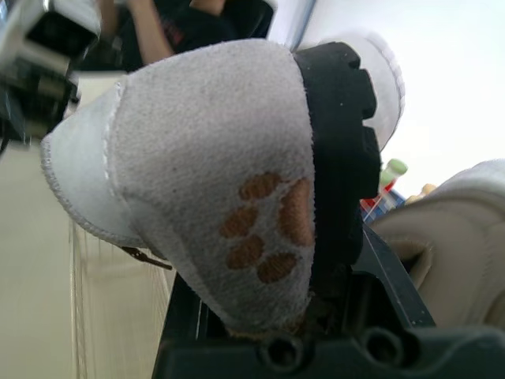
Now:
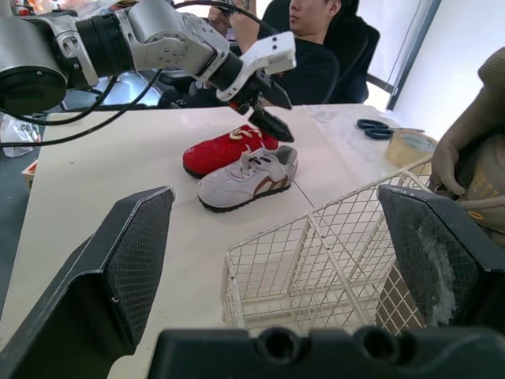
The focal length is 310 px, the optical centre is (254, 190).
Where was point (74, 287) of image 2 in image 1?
on the gripper
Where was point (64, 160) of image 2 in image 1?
out of view
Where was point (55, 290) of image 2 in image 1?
on the gripper
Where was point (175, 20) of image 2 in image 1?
out of view
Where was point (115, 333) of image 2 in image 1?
on the gripper
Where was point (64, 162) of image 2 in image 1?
out of view
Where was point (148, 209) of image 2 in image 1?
on the gripper
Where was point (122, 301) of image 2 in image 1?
on the gripper
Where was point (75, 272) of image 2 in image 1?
on the gripper
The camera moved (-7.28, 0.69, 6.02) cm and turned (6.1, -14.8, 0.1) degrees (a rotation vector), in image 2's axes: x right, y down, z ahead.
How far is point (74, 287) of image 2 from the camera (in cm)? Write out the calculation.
In image 1: it moves with the camera, so can't triangulate
Depth ≈ 5.7 cm
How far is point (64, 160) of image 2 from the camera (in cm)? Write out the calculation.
In image 1: out of view, so can't triangulate
Depth ≈ 48.8 cm
